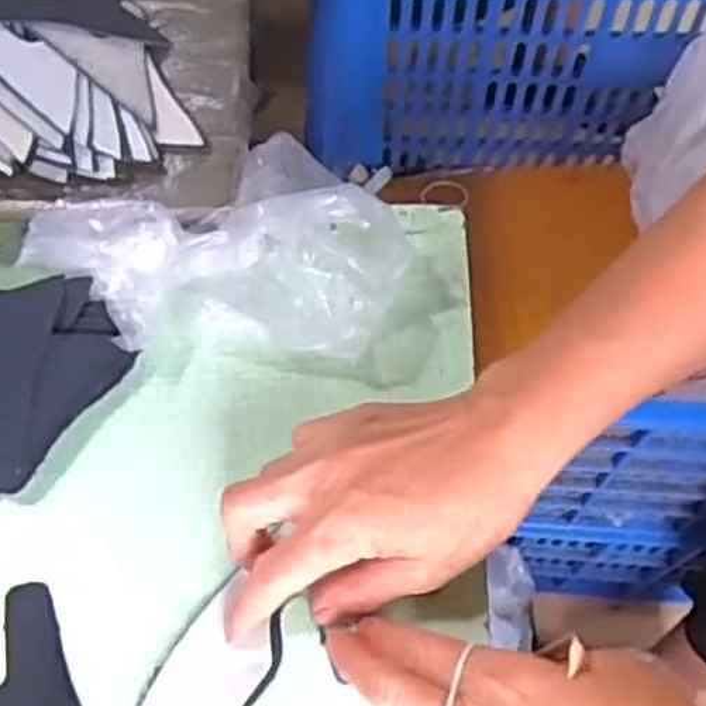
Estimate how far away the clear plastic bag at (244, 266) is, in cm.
44.3
